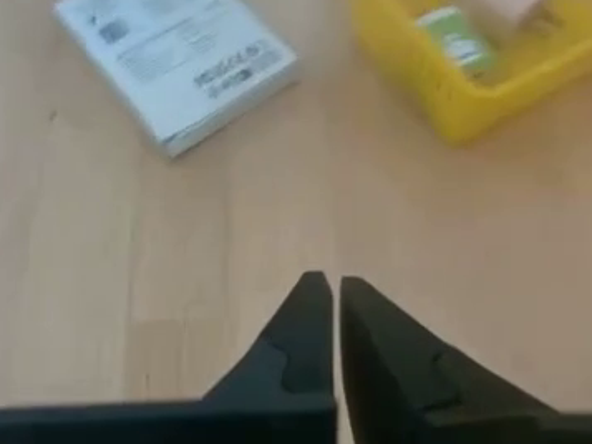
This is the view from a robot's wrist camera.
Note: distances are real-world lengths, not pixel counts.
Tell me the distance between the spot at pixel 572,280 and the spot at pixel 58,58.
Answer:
28.3 cm
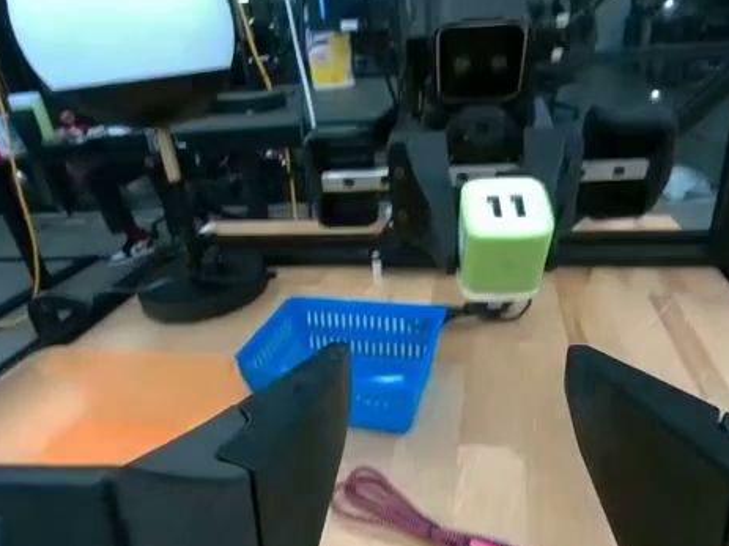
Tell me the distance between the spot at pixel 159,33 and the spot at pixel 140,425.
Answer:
35.3 cm
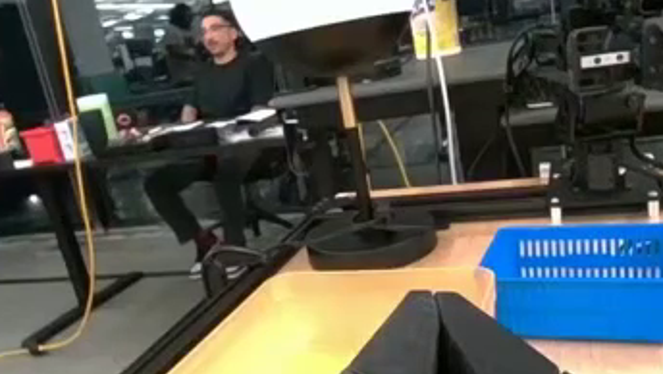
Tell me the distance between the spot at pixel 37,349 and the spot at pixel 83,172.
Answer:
84.5 cm
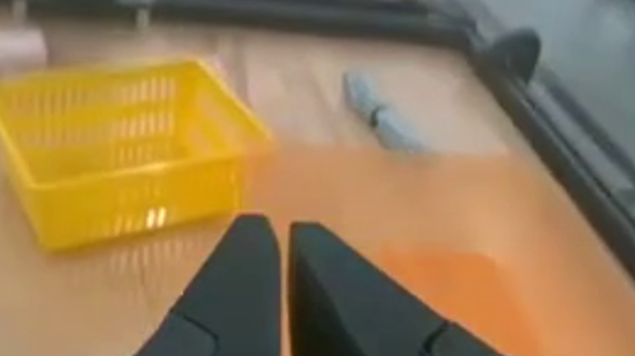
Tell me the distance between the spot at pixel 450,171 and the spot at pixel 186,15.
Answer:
33.5 cm
